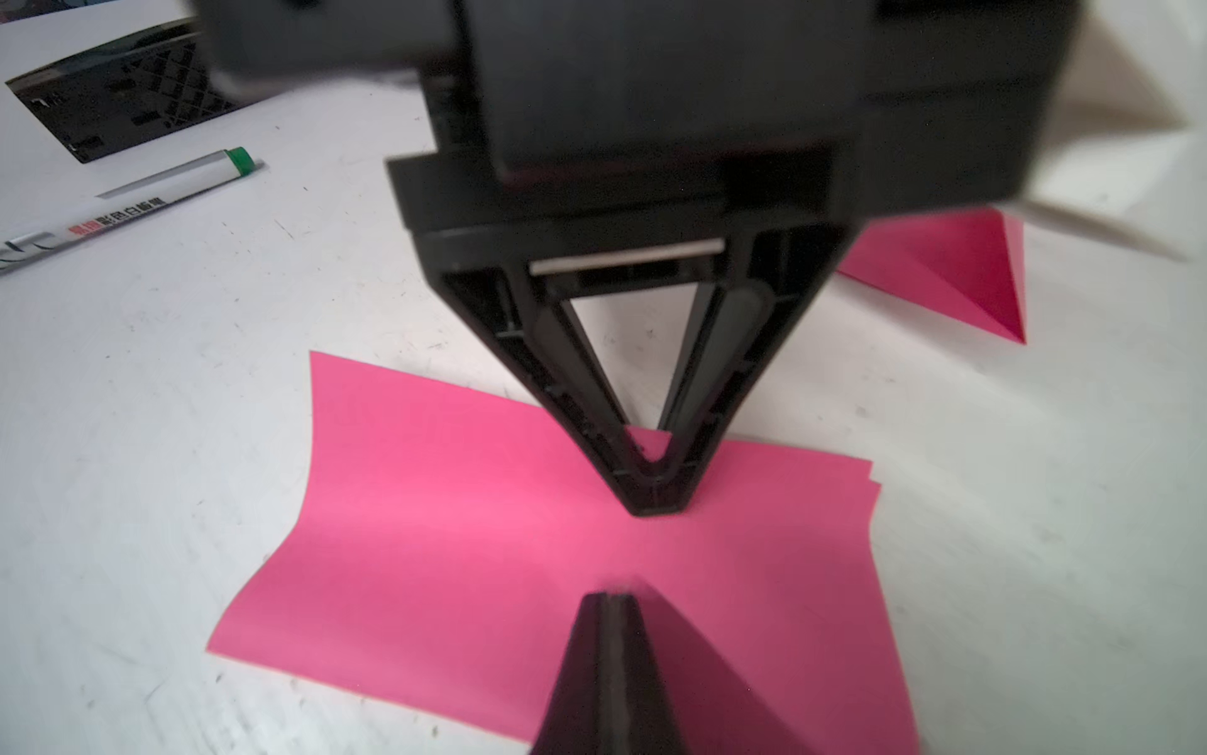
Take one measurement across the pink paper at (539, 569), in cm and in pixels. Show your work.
Real size ≈ 15.0 cm
Endpoints: (298, 522), (892, 638)
Apparent size = √((892 − 298)² + (638 − 522)²) = 605 px
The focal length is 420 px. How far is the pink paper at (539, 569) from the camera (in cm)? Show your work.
Depth = focal length × real size / apparent size = 420 × 15.0 / 605 = 10.4 cm
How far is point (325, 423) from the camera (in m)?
0.125
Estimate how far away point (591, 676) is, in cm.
7.0
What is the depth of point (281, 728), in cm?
8.8
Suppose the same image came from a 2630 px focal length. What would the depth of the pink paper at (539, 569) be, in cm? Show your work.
Depth = focal length × real size / apparent size = 2630 × 15.0 / 605 = 65.2 cm
